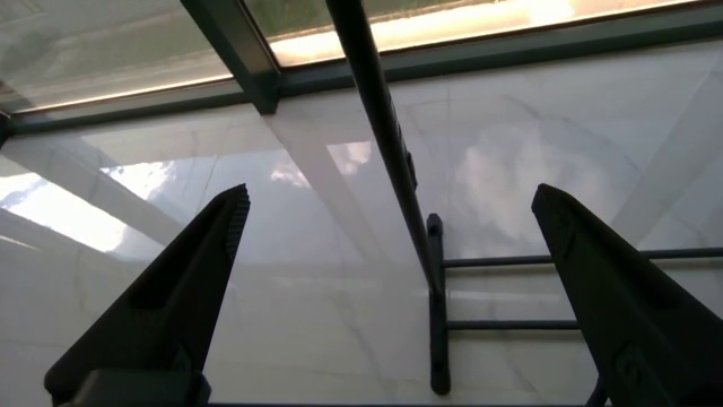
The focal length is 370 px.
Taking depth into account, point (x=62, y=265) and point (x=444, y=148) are 0.93 metres apart.
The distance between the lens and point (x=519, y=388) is 0.42 metres.
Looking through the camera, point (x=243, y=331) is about 0.59 metres away.
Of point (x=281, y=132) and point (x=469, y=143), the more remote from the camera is point (x=281, y=132).
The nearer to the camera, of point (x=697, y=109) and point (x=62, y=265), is point (x=697, y=109).
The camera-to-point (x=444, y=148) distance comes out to 0.64 metres.
